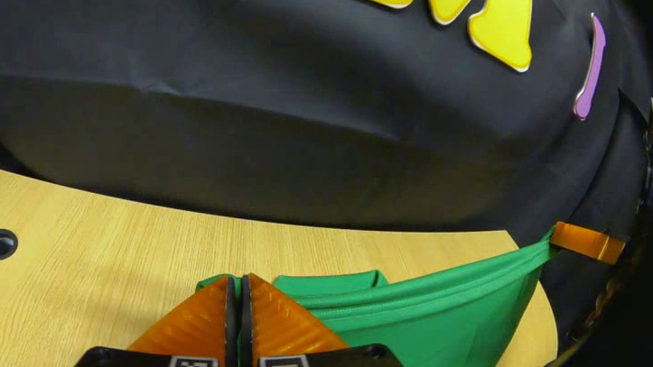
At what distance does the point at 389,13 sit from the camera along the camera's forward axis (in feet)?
0.854

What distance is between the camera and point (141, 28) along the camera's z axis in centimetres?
19.8

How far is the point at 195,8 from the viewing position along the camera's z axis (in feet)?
0.676

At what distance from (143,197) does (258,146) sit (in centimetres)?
17.7

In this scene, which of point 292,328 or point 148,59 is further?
point 148,59

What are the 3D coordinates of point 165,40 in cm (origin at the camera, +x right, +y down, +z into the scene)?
(-14.6, -16.0, 21.5)

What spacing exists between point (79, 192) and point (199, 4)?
1.024 ft

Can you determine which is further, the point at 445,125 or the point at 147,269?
the point at 445,125

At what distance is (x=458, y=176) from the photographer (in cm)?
42.5

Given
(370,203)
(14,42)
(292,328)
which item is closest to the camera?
(292,328)

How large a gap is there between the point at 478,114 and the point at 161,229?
0.452 meters

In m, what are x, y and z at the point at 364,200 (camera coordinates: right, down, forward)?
(0.054, 0.027, 0.406)

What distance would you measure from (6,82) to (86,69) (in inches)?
5.14

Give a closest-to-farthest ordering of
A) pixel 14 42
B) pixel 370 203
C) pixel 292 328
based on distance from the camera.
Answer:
pixel 292 328, pixel 14 42, pixel 370 203

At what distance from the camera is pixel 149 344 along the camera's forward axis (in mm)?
72

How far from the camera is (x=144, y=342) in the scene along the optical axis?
72mm

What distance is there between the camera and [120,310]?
7.77 inches

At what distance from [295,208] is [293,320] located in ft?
0.931

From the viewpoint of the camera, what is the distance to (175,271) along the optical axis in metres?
0.265

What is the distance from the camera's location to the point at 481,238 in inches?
21.63

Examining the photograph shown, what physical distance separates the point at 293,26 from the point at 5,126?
1.304 ft

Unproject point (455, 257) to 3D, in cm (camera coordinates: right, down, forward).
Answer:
(23.8, 14.7, 46.6)

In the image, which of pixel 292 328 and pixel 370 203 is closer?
pixel 292 328
